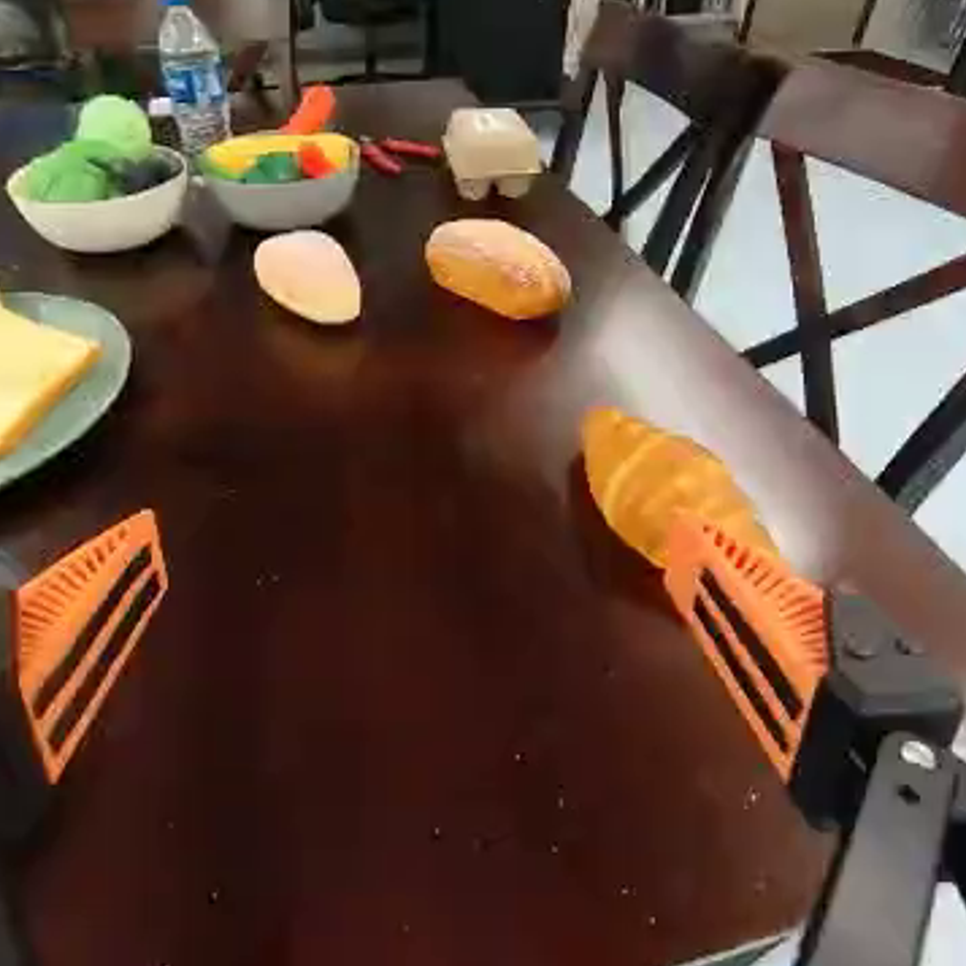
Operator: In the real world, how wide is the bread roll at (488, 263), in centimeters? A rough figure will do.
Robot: 7 centimeters
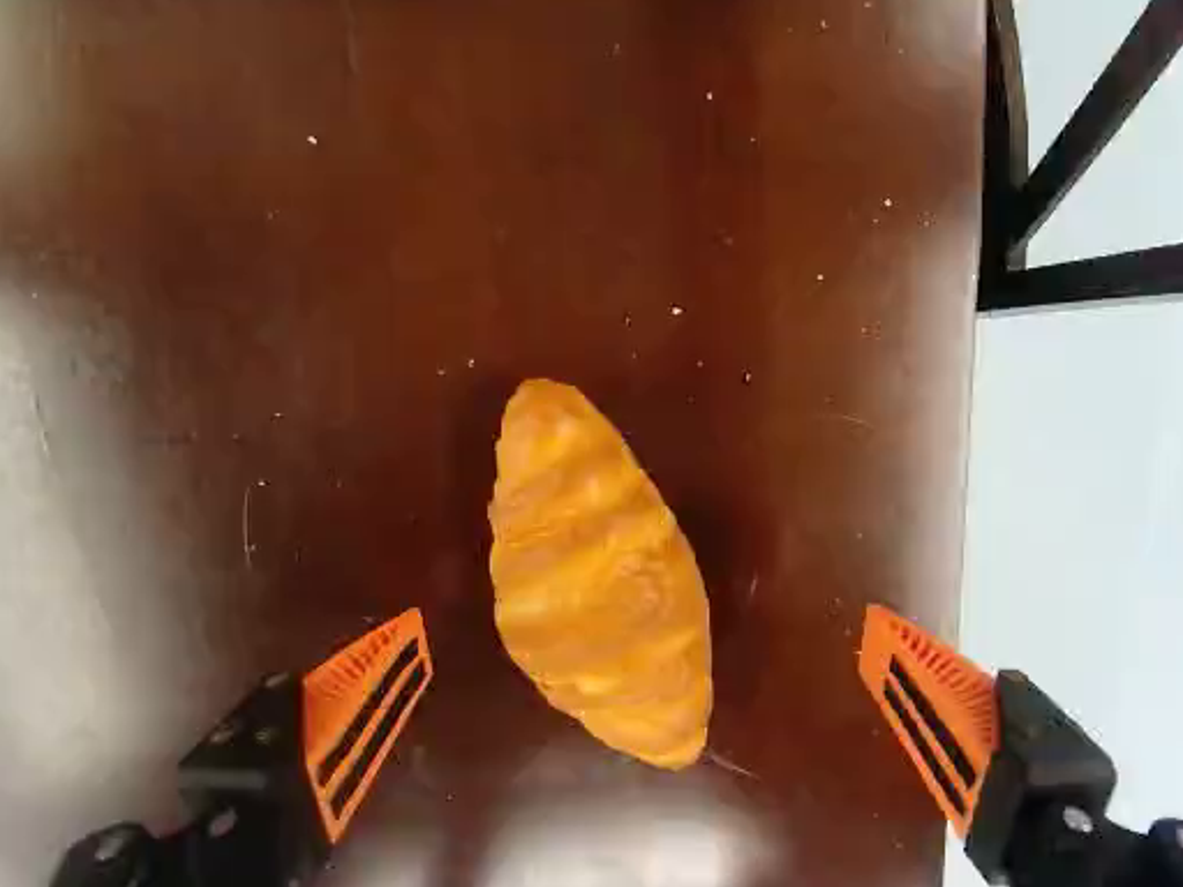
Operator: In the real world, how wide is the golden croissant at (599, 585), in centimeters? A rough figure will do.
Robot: 6 centimeters
